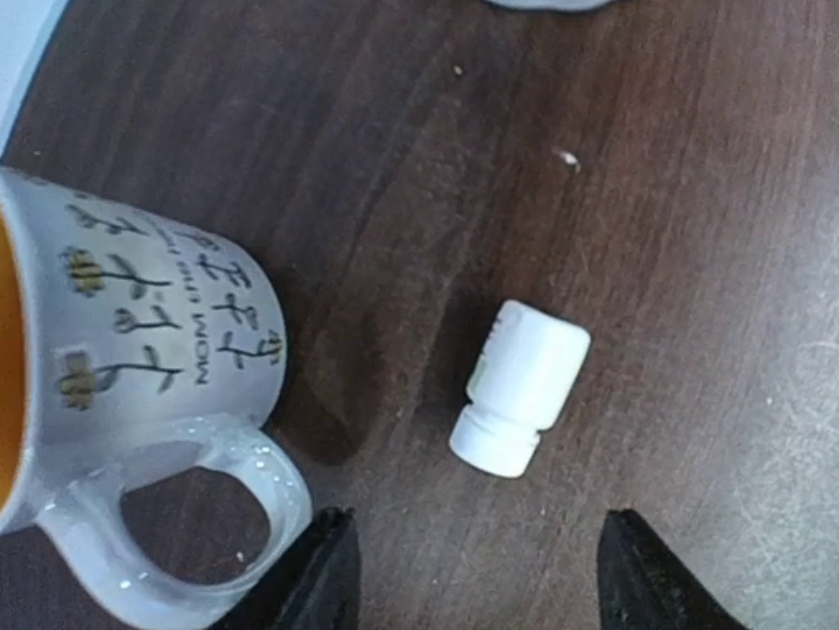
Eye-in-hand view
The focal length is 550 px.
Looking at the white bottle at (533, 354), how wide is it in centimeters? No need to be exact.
3
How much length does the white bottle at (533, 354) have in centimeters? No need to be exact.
5
